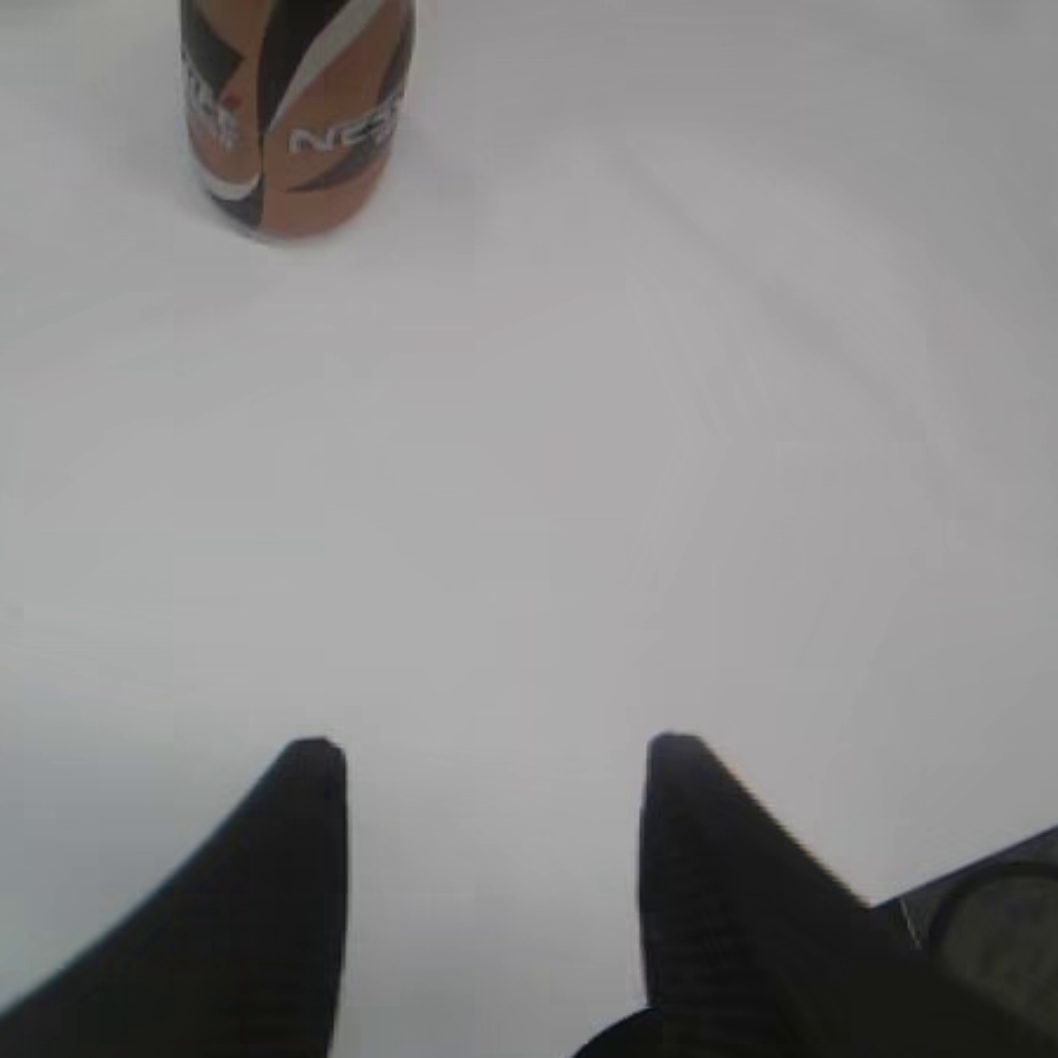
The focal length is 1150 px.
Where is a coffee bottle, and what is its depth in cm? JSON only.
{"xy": [299, 106], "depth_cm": 27.7}
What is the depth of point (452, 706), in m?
0.331
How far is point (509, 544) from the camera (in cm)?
34.4
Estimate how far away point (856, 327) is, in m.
0.383
